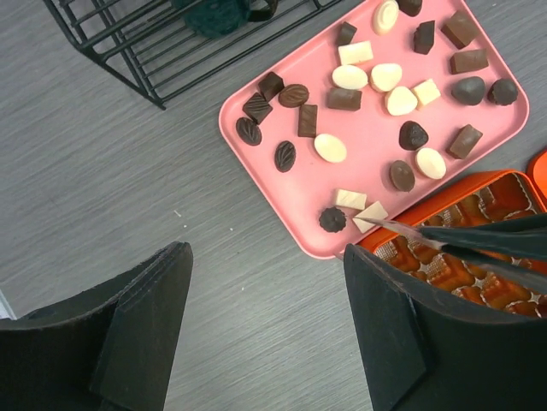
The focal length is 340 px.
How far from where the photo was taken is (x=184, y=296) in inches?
5.42

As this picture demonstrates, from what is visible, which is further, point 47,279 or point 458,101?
point 47,279

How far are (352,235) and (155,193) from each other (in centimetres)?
23.8

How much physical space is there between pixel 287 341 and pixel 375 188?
21.0 centimetres

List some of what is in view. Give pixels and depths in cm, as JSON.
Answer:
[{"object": "pink tray", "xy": [367, 162], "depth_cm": 39.0}]

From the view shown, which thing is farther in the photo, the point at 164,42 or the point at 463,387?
the point at 164,42

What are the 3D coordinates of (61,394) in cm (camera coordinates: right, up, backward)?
(-3.9, -3.5, -6.2)

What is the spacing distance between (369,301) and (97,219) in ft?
1.256

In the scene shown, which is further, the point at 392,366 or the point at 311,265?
the point at 311,265

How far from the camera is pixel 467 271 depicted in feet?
1.264

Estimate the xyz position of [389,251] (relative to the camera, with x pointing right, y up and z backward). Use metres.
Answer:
(0.134, -0.051, -0.390)

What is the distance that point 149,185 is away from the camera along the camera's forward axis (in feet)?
1.314

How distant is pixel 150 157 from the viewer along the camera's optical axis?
0.399 meters

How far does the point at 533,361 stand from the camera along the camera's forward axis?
47mm

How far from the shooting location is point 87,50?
0.234m

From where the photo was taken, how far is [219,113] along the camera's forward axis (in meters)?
0.381

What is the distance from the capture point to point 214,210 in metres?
0.400

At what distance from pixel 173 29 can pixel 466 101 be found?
1.123 feet
